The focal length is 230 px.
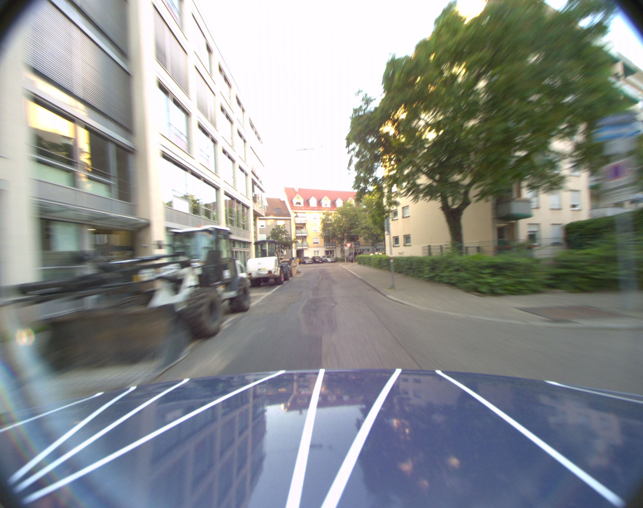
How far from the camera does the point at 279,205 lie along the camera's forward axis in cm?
5235

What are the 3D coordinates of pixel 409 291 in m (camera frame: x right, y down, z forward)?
(3.54, 1.40, 9.17)

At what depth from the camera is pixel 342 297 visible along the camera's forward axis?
8.96 m

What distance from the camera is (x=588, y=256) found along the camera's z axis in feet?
24.3

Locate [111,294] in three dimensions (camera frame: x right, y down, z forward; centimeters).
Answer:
(-296, 53, 315)

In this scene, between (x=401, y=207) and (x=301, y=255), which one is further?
(x=301, y=255)

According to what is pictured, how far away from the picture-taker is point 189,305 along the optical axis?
13.9ft

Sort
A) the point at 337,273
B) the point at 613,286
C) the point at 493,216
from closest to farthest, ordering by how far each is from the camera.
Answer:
the point at 613,286 → the point at 493,216 → the point at 337,273

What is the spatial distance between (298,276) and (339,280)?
4.87 metres

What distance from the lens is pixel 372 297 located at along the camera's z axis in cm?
874

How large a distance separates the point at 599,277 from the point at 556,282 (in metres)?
0.99

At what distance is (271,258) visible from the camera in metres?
13.1

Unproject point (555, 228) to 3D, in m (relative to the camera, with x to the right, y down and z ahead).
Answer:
(18.06, -2.14, 17.51)

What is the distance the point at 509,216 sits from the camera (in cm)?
1399

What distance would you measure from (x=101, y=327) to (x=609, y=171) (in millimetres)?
10337

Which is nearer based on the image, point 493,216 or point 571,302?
point 571,302

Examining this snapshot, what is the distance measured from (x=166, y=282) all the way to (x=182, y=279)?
704 mm

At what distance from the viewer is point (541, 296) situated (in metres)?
6.93

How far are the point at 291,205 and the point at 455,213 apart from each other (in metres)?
41.4

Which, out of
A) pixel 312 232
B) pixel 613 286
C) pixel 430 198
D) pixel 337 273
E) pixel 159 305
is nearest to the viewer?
pixel 159 305

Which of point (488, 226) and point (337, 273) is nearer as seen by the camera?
point (488, 226)

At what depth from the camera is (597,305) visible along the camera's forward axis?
5934 millimetres

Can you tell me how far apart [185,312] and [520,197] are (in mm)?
18418
